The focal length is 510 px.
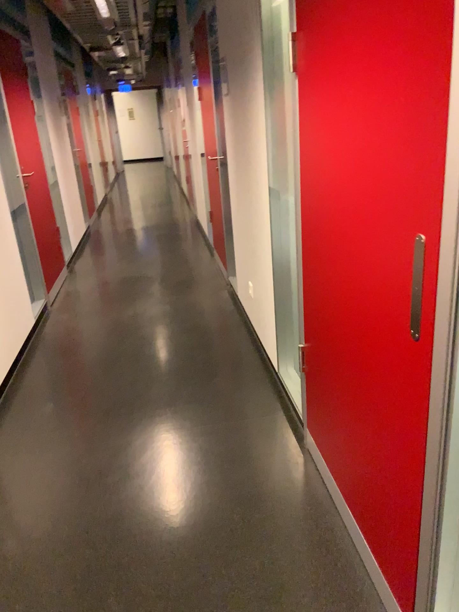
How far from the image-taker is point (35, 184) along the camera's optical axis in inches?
166

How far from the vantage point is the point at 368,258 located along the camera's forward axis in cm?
130

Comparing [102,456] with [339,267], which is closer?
[339,267]

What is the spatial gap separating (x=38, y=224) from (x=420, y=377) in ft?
12.4

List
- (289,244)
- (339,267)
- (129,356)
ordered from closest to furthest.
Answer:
(339,267) < (289,244) < (129,356)

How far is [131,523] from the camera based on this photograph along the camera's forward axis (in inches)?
74.3

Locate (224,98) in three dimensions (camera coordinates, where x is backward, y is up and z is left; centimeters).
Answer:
(-289, 115, 2)

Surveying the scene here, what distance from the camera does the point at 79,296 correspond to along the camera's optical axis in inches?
176

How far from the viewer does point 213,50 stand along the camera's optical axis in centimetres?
365

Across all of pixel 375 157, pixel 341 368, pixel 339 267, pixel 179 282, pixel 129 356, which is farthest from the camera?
pixel 179 282

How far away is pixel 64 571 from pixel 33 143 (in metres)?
3.45

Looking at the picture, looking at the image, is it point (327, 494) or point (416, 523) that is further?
point (327, 494)

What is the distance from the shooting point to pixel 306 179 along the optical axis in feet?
5.71

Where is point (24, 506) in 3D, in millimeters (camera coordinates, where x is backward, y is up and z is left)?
(-2023, -828, 816)

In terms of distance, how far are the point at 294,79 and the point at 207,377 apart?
1.67 m

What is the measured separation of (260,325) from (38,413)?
128 cm

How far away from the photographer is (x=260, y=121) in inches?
96.9

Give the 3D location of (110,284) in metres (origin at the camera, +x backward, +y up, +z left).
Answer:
(-4.71, 0.14, 1.10)

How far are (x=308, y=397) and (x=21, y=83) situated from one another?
3506mm

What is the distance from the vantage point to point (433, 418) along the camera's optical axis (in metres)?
1.05

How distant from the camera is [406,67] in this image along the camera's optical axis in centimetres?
99

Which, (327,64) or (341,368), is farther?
(341,368)

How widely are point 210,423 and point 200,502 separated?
0.54 metres
